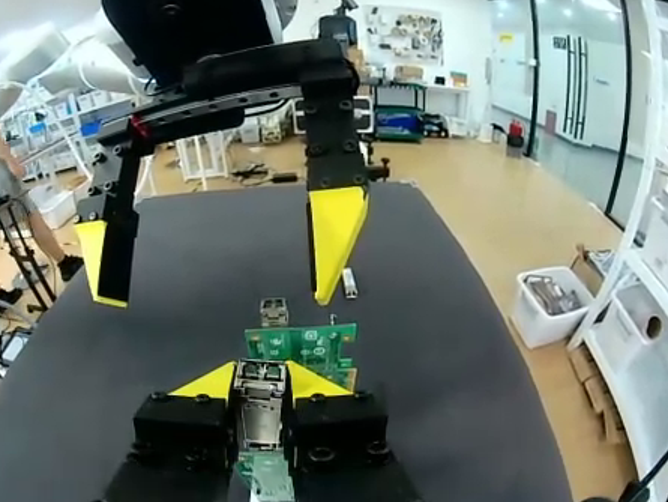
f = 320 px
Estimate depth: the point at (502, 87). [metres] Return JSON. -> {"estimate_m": 3.576}
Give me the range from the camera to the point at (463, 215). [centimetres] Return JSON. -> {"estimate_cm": 216.5}
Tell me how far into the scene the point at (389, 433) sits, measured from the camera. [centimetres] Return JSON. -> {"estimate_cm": 25.5}
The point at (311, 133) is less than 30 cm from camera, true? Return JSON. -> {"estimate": true}
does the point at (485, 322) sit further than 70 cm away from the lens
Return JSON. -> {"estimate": false}
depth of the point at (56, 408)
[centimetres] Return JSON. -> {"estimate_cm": 22.3}
